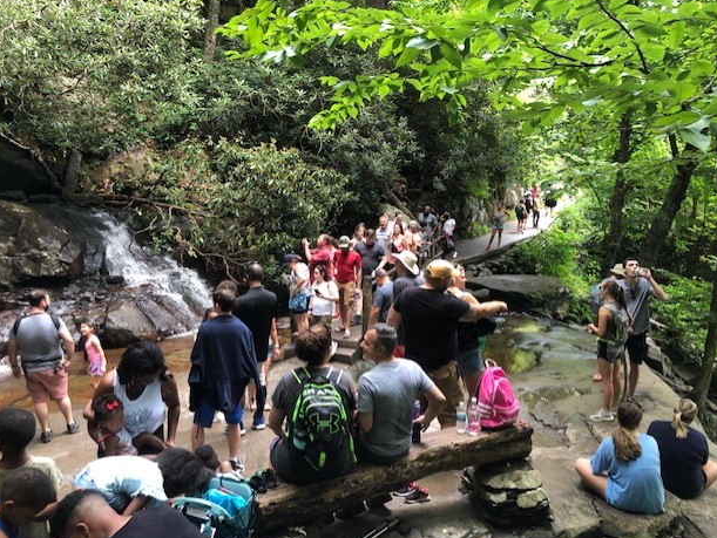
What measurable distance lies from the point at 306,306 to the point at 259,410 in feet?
6.37

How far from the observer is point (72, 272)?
11322 mm

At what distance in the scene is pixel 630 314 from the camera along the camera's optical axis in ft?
21.3

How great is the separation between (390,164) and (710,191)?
868cm

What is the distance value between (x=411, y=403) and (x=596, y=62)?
106 inches

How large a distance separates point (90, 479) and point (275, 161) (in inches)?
423

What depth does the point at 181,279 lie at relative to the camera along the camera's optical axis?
1272cm

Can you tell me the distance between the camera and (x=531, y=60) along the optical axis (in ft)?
10.5

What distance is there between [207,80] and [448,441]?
14.2m

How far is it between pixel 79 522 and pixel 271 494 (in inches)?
62.6

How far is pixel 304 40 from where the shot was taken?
324 cm

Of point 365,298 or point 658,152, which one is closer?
point 365,298

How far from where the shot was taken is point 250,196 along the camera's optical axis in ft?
41.2

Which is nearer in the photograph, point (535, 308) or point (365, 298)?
point (365, 298)

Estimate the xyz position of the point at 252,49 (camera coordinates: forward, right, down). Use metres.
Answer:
(3.21, -0.67, -1.40)

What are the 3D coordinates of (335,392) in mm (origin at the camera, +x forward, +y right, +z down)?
(3522, -165, 863)

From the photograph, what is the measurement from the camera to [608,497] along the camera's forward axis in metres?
4.73

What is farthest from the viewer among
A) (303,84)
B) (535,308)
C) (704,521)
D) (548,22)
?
(303,84)

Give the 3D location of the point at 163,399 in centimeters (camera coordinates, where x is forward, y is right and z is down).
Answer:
(404, -157, 105)

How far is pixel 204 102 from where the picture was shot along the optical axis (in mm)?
15281

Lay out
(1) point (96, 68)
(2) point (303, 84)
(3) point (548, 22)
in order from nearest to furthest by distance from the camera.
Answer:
(3) point (548, 22)
(1) point (96, 68)
(2) point (303, 84)

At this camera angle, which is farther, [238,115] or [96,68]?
[238,115]

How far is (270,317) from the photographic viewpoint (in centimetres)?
564
